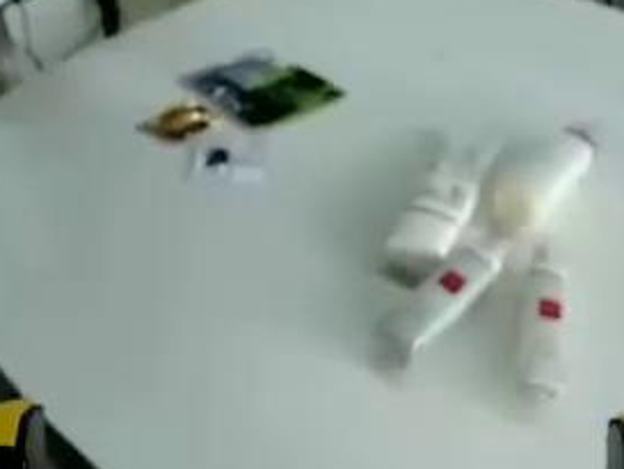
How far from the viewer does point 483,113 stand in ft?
1.560

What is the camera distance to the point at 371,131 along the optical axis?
445 millimetres

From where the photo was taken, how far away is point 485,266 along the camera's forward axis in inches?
11.33

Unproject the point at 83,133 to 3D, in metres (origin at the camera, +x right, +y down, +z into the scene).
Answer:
(-0.232, -0.098, 0.445)

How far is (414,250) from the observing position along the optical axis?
30.2 cm

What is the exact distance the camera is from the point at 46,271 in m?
0.315

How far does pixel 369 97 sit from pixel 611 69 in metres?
0.416

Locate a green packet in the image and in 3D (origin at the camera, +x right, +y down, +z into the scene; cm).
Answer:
(270,92), at (-4.4, -14.8, 49.3)

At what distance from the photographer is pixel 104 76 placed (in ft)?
1.760

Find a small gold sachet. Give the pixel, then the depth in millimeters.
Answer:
(174,120), 457 millimeters

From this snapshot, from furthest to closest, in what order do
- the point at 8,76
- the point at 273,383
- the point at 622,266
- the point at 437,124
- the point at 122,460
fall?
1. the point at 8,76
2. the point at 437,124
3. the point at 622,266
4. the point at 273,383
5. the point at 122,460

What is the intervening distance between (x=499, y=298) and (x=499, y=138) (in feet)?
0.669

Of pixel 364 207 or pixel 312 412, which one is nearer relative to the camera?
pixel 312 412

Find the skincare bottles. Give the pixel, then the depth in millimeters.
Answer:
[485, 250], 302 millimeters

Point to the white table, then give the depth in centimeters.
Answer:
(252,378), 26.4 centimeters

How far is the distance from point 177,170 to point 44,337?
0.183 meters

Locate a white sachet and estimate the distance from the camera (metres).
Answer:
[225, 163], 0.403 metres

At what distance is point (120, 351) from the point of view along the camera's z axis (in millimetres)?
272

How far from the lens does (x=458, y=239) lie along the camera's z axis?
0.313 meters

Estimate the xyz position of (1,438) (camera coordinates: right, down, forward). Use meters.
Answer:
(-0.067, 0.045, 0.083)

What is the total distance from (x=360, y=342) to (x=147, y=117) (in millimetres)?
320
